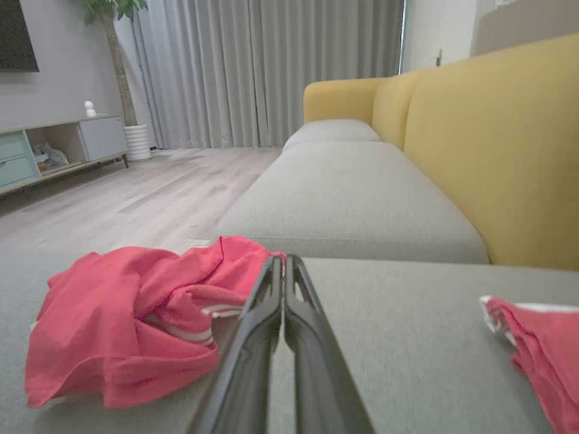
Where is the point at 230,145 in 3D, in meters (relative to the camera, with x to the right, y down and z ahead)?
(-0.725, -0.872, 3.715)

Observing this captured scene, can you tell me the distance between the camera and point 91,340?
0.637 feet

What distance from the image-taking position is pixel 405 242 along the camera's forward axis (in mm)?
559

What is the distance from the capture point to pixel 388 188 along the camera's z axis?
76.8cm

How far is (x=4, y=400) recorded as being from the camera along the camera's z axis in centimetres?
21.3

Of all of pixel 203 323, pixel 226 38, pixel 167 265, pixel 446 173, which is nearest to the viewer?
pixel 203 323

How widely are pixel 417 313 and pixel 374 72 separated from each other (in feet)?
11.216

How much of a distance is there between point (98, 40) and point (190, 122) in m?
1.157

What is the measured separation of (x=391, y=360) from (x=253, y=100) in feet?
11.788

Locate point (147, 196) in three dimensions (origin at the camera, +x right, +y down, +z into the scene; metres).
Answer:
(-0.957, -0.135, 1.985)

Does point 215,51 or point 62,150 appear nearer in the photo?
point 62,150

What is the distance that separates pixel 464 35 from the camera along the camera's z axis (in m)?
1.561

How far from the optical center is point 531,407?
0.202 metres

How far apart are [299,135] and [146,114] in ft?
8.414

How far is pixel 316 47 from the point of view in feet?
10.599

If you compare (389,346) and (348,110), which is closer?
(389,346)

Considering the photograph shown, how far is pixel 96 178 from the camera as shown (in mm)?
2542

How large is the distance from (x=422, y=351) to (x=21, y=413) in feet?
1.081

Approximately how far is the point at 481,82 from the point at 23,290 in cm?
96.6

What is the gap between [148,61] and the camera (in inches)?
137.32

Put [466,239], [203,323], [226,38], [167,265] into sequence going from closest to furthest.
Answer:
1. [203,323]
2. [167,265]
3. [466,239]
4. [226,38]

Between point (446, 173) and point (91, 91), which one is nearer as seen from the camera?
point (446, 173)

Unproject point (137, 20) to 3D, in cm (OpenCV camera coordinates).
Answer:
(-167.8, -217.0, 334.6)
